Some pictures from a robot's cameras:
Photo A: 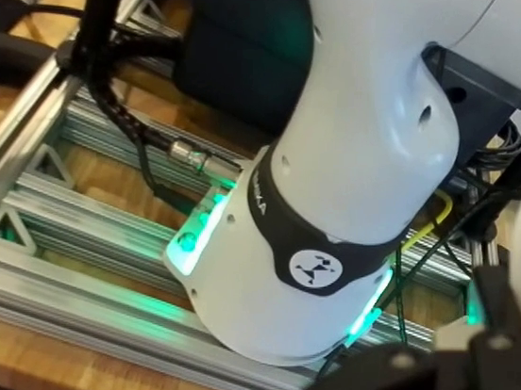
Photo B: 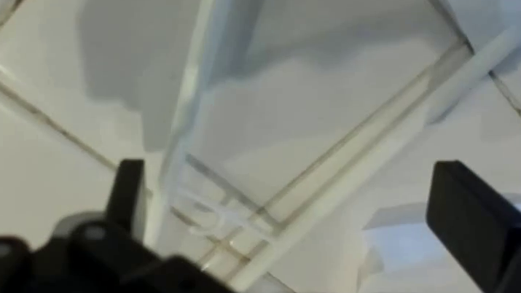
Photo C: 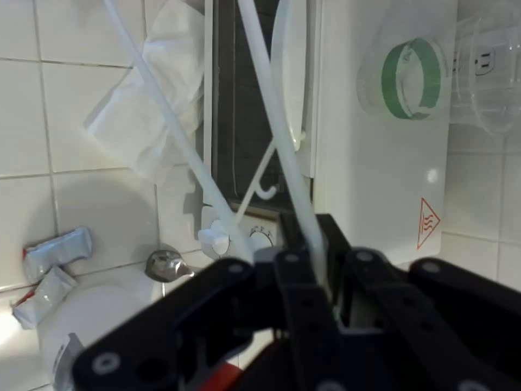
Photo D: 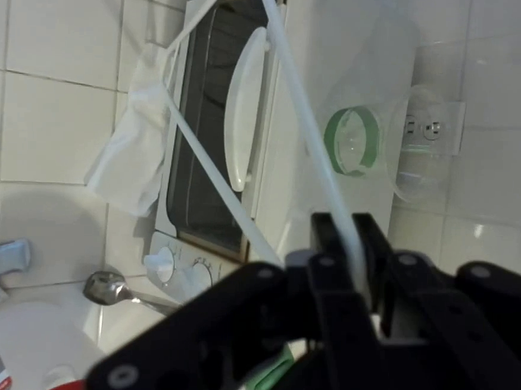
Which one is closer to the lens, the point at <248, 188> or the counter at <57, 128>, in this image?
The point at <248, 188>
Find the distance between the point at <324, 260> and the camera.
About 0.127 m
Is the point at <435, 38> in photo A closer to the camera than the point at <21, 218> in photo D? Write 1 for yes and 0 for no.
1
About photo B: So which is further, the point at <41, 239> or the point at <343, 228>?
The point at <343, 228>
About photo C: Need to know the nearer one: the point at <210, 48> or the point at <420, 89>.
The point at <420, 89>
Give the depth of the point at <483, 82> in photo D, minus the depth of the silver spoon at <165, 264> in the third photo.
0.084 m
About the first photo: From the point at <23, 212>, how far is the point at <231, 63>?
About 0.234 m
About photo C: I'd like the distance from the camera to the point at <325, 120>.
About 0.339 m
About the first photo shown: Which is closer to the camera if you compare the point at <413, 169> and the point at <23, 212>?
The point at <413, 169>
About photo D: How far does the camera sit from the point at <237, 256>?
About 0.404 m
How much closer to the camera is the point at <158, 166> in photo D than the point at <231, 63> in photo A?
0.157 m
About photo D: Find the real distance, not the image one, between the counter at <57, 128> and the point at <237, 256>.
About 0.243 m
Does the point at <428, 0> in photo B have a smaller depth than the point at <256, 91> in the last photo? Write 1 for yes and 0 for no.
1
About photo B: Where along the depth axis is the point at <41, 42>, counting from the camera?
About 0.152 m
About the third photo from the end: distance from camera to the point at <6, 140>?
About 0.166 m
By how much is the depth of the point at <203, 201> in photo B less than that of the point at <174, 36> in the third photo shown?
0.264 m
